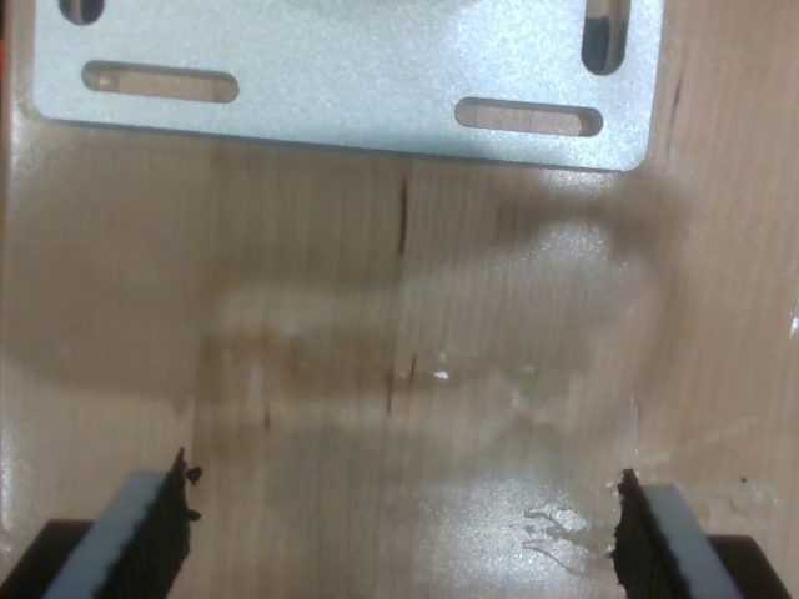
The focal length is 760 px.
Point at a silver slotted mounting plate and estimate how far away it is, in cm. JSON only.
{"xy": [337, 87], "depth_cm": 15.9}
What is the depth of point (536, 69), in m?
0.160
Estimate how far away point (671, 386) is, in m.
0.177
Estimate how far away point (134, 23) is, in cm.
15.5
